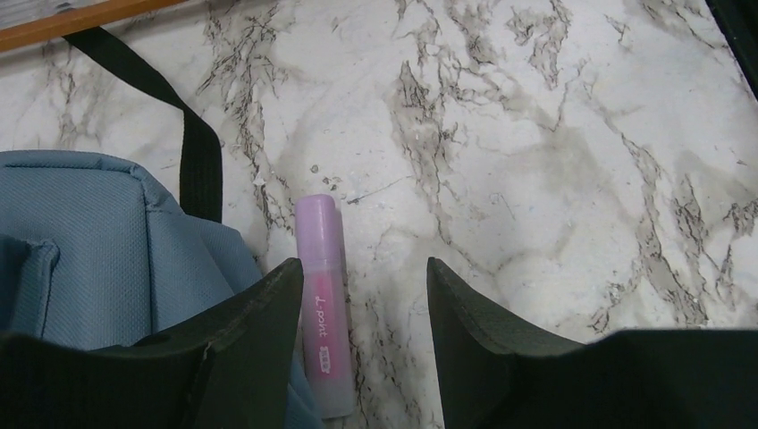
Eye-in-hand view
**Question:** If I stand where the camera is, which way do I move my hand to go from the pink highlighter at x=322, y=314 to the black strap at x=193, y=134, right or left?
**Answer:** left

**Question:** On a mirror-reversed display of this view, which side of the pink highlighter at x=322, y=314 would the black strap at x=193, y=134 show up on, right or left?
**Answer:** right

